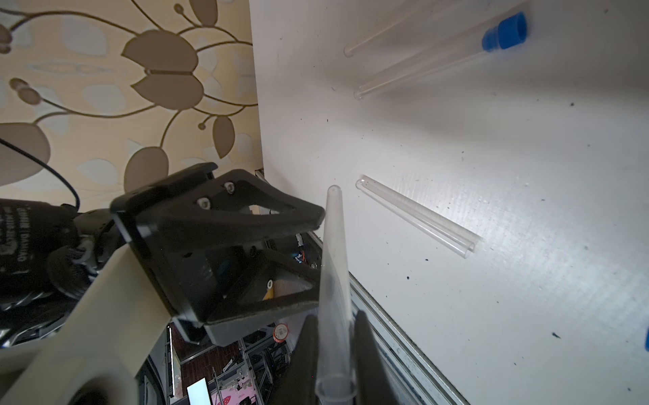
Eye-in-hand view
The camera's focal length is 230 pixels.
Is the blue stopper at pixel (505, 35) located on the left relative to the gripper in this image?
No
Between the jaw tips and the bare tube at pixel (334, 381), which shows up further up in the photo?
The jaw tips
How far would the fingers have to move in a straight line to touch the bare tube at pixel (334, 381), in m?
Around 0.018 metres
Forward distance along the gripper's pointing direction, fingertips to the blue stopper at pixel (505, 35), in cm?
Around 10.8 centimetres
